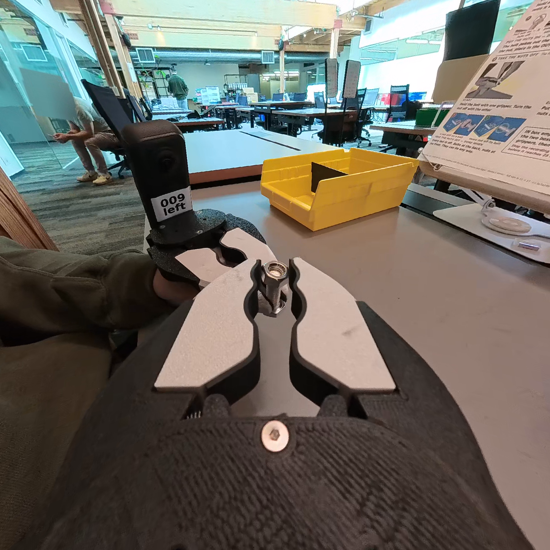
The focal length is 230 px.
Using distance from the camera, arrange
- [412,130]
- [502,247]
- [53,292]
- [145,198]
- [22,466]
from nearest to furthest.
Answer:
1. [22,466]
2. [145,198]
3. [53,292]
4. [502,247]
5. [412,130]

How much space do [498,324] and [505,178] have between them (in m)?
0.23

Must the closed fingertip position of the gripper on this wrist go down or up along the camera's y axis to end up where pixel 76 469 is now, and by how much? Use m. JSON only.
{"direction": "down", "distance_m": 0.048}

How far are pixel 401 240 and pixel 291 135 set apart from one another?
13.590ft

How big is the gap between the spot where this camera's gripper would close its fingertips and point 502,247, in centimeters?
47.7

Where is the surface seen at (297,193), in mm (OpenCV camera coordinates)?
(61, -218, 620)

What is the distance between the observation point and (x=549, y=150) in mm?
316

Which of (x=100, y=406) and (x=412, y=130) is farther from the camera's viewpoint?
(x=412, y=130)

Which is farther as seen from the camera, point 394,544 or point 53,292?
point 53,292

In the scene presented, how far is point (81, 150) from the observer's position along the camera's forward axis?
3366 millimetres

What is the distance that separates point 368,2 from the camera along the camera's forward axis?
4975 millimetres

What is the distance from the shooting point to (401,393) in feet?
0.20

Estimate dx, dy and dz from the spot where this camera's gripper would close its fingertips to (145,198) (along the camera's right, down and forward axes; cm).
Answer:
(-11.4, -6.0, 5.9)

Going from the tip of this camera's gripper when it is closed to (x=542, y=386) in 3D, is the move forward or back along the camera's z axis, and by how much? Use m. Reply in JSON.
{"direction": "forward", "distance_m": 0.068}

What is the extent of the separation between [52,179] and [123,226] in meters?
2.76

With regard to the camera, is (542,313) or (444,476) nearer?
(444,476)

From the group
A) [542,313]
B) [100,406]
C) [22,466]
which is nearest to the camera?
[100,406]

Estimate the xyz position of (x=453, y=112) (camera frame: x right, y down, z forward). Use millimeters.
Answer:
(340, -310, 440)

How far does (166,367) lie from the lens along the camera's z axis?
68 millimetres

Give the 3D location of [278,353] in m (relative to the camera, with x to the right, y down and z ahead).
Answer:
(0.004, 0.084, 0.247)

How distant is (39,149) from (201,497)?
640.8cm

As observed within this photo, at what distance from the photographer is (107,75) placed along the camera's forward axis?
3.80m

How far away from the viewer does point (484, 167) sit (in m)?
0.37

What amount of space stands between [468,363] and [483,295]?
12.9 centimetres

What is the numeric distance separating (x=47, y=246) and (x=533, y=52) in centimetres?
118.3

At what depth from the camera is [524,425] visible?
18.8 cm

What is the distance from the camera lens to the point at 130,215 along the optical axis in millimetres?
2408
